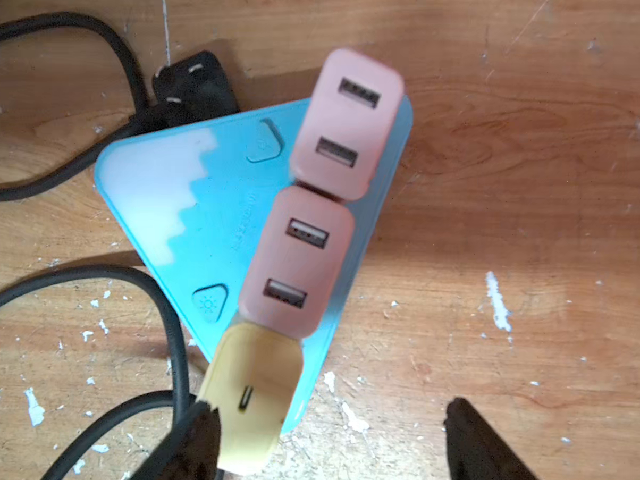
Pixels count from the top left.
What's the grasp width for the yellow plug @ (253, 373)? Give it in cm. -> 2.6 cm wide.
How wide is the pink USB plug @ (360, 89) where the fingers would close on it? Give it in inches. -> Something like 1.0 in.
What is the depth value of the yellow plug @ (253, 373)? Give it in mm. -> Depth: 104 mm.
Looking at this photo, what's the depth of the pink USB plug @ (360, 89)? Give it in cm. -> It's 10.8 cm away.
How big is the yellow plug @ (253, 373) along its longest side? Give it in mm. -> Probably 42 mm.
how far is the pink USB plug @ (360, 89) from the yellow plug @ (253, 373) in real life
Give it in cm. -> The distance is about 8.4 cm.
